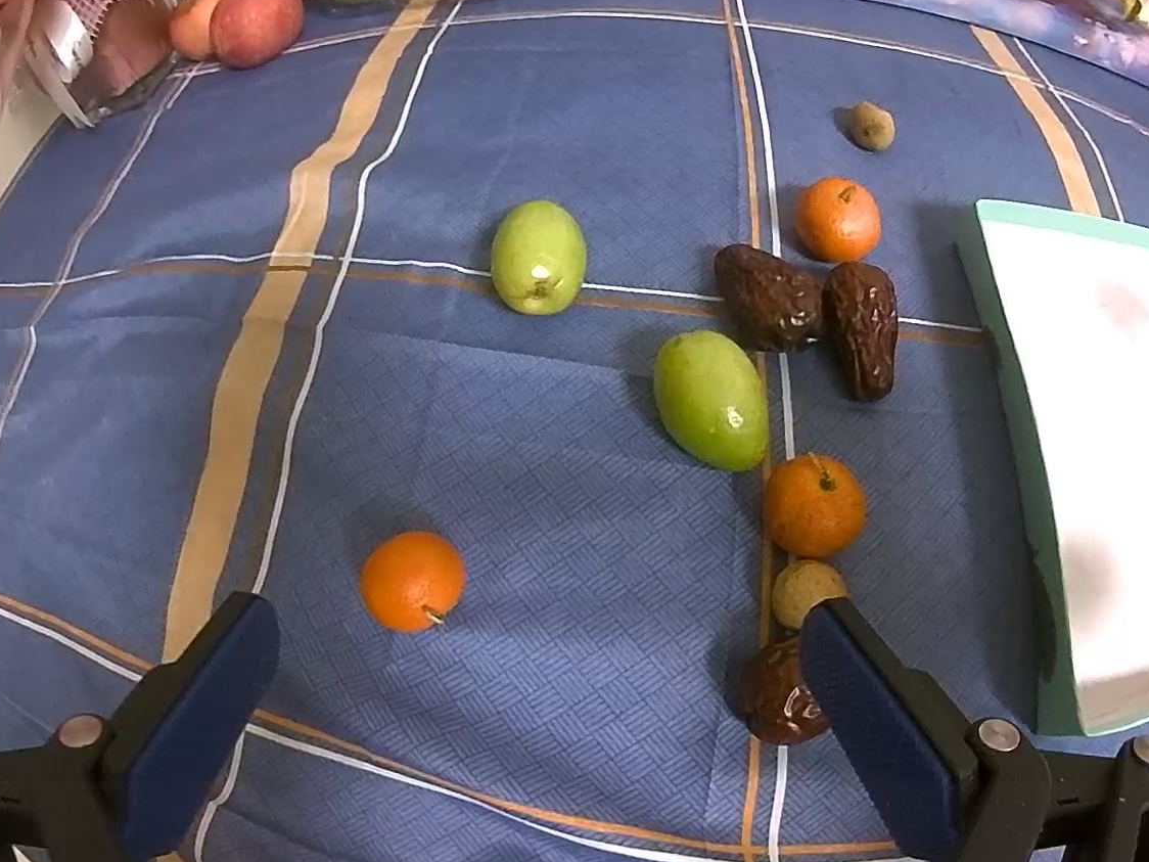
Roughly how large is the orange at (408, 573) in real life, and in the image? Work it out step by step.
Actual size ~ 3.1 cm
Opposite edges: (388, 538), (436, 623)
Size in the image = sqrt((436 - 388)**2 + (623 - 538)**2) = 98 px
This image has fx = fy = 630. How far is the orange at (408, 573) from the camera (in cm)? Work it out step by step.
Depth = focal length * actual size / size in the image = 630 * 3.1 / 98 = 19.9 cm
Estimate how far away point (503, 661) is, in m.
0.201
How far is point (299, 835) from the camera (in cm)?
17.7
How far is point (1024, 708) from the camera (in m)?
0.159
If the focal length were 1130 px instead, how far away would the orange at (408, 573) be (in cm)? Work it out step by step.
Depth = focal length * actual size / size in the image = 1130 * 3.1 / 98 = 35.7 cm
